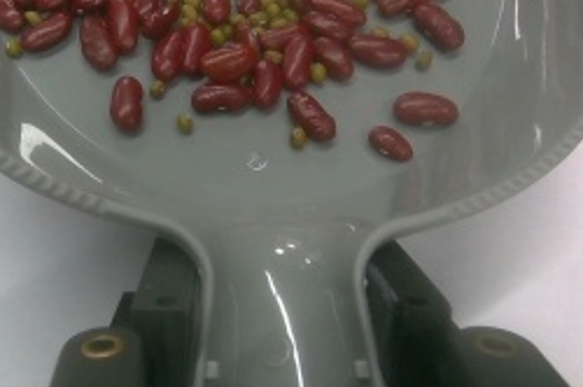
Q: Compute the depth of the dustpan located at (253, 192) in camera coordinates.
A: It's 11 cm away.
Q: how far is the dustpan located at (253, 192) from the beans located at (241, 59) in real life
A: approx 4 cm
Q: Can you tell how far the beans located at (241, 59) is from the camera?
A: Around 12 cm.
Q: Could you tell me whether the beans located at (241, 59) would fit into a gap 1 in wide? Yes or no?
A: yes
